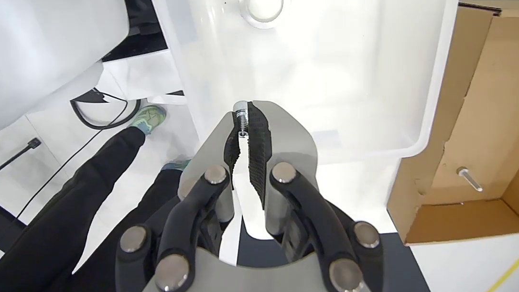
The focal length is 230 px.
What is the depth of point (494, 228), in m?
0.322
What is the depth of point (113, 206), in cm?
160.4
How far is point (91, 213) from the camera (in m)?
0.703
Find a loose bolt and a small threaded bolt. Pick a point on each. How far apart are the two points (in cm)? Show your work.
Loose bolt: at (469, 180), depth ≈ 31.5 cm
Small threaded bolt: at (241, 112), depth ≈ 12.8 cm
Gap across the image ≈ 32.9 cm
Depth gap = 31.5 - 12.8 = 18.7 cm
Straight-line distance = √(gap across the image² + depth gap²) = √(32.9² + 18.7²) = 37.8 cm
